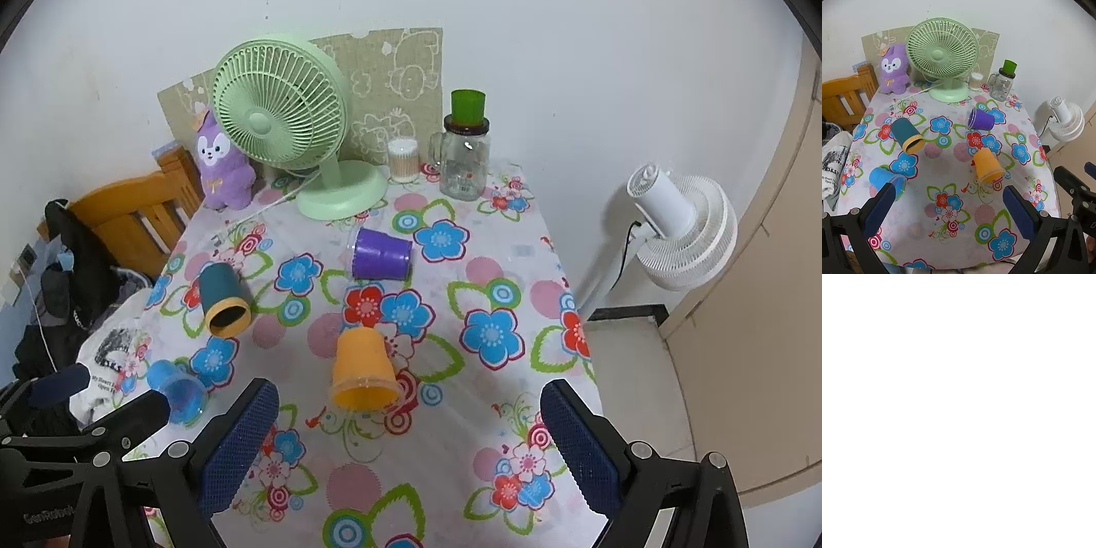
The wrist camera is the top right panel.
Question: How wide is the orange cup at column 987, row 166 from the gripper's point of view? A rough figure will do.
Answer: 65 millimetres

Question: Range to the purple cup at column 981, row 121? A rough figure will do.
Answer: 385 millimetres

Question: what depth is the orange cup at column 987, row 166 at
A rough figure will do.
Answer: 298 millimetres

